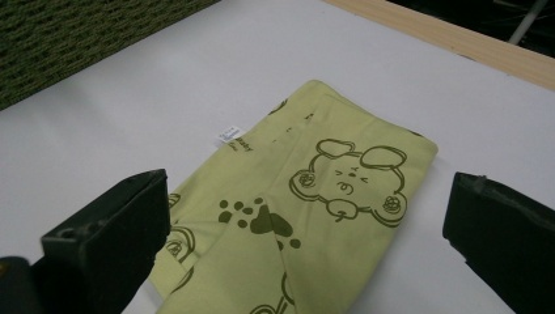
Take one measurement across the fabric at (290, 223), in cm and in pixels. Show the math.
Actual size ≈ 15.5 cm
Endpoints: (195, 172), (373, 268)
Size in pixels = sqrt((373 - 195)^2 + (268 - 172)^2) = 202 px
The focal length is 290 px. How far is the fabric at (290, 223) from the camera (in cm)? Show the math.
Distance = focal length * actual size / size in pixels = 290 * 15.5 / 202 = 22.3 cm
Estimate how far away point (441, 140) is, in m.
0.262
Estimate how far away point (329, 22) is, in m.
0.387
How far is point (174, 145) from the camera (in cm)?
27.8
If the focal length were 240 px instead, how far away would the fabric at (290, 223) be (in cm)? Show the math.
Distance = focal length * actual size / size in pixels = 240 * 15.5 / 202 = 18.4 cm
